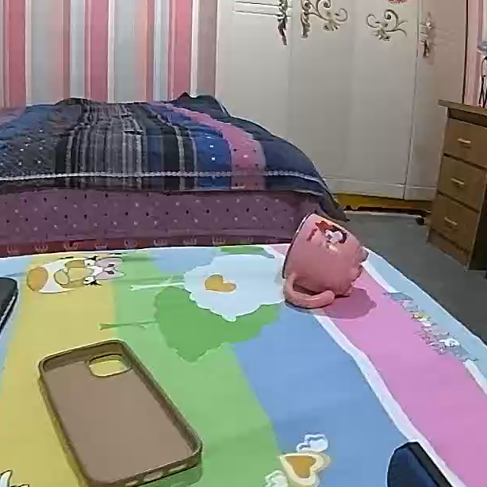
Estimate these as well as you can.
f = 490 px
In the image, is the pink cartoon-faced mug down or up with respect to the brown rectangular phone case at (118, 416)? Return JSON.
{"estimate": "up"}
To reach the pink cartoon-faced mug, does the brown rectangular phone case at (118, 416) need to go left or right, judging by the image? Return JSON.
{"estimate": "right"}
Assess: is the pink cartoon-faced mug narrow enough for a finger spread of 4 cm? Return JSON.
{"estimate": false}
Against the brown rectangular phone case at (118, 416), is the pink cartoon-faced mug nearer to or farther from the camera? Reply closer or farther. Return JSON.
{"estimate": "farther"}
